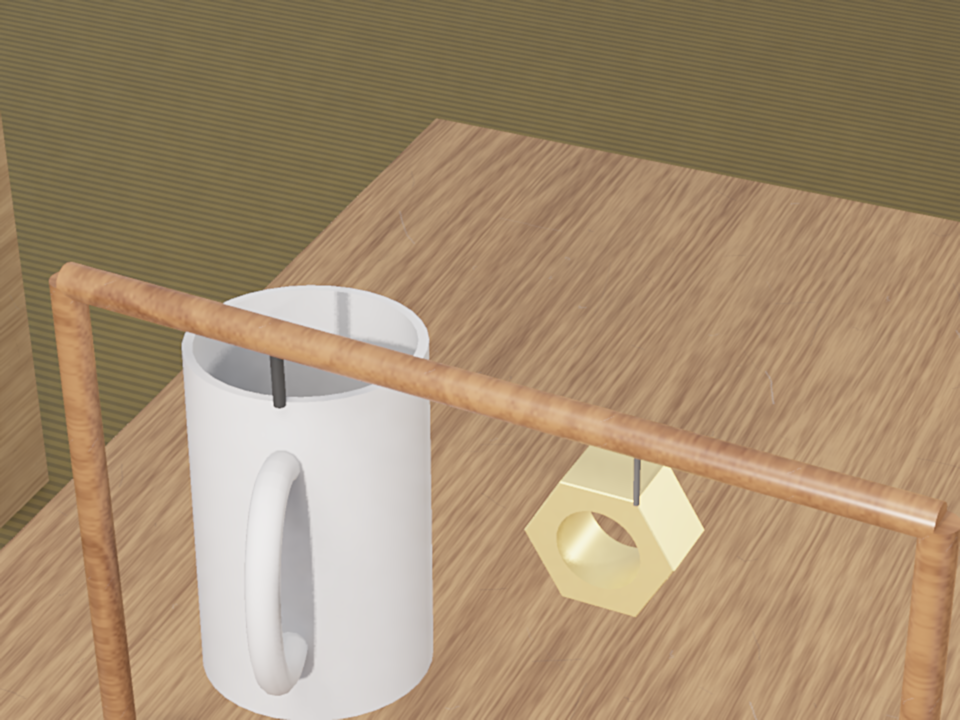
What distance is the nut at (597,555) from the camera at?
0.69 meters.

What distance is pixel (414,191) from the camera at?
1.66 meters.

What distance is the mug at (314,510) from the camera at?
0.72 meters.

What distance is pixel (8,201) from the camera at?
2.27 meters.

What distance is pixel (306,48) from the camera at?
3.26 meters.

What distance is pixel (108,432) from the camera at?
2.52 meters.

